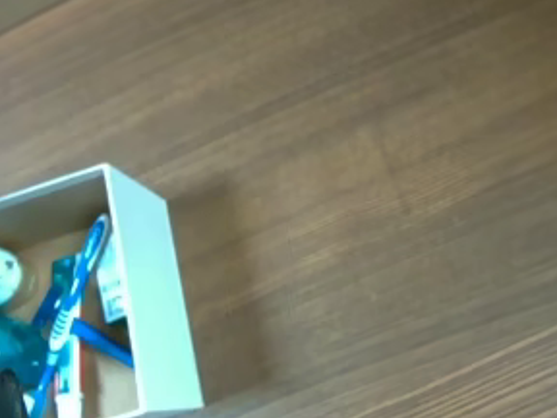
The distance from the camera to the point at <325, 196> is 541 millimeters.
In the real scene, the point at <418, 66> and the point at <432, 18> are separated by 51 millimeters, point to point.
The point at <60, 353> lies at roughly 546 millimeters from the camera.
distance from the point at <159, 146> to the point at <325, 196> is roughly 170 millimeters
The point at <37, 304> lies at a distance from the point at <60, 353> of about 62 millimeters.
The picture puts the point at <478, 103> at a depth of 525 millimeters.
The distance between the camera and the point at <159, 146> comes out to 601 millimeters.
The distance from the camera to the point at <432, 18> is 559 millimeters.
